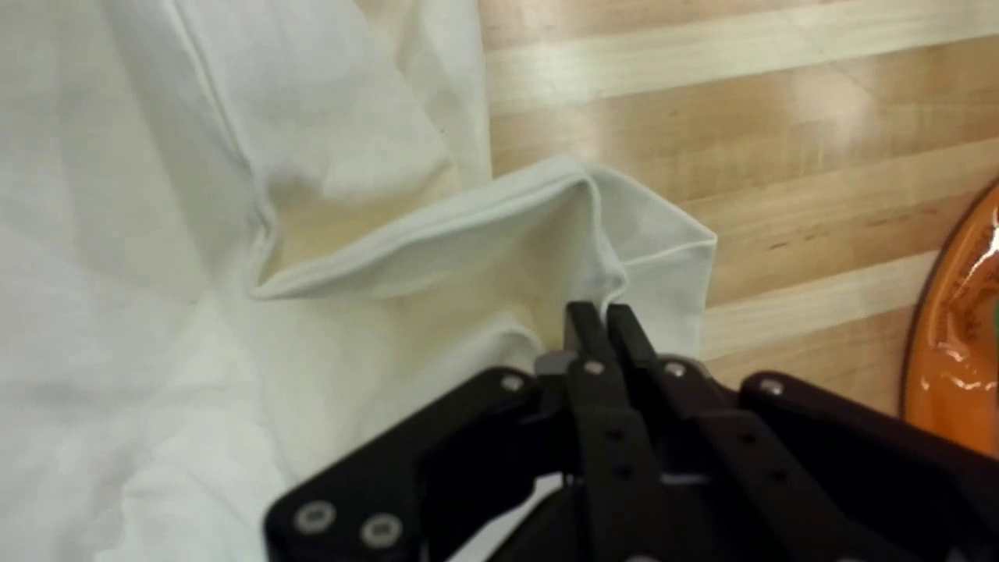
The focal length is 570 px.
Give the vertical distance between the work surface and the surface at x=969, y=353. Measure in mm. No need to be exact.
Measured up from the work surface, the surface at x=969, y=353 is at 21mm.
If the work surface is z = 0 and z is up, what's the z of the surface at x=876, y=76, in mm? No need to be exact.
Relative to the work surface, the height of the surface at x=876, y=76 is 0mm.
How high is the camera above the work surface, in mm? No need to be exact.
The lens's height over the work surface is 242mm.
